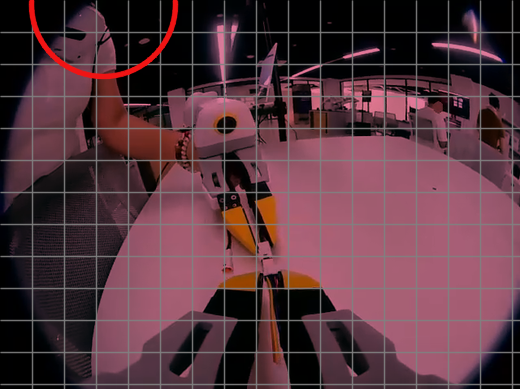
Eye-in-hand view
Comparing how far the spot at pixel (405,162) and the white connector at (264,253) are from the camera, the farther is the spot at pixel (405,162).
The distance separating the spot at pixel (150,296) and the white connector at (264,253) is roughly 0.13 meters.
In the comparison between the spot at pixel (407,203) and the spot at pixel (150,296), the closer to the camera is the spot at pixel (150,296).
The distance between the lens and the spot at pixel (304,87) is 5.14 meters.
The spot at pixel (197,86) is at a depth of 5.20 meters.
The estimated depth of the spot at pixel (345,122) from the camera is 4.43 meters.
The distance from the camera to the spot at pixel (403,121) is 3.11 meters.
